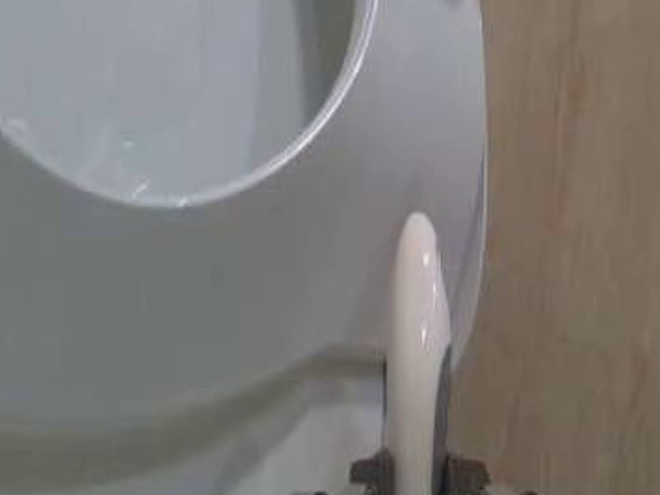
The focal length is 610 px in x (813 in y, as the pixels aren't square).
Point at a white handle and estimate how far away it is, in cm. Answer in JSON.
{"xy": [419, 328], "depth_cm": 19.8}
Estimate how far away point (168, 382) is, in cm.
23.0
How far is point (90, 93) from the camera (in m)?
0.271
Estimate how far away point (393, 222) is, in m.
0.290
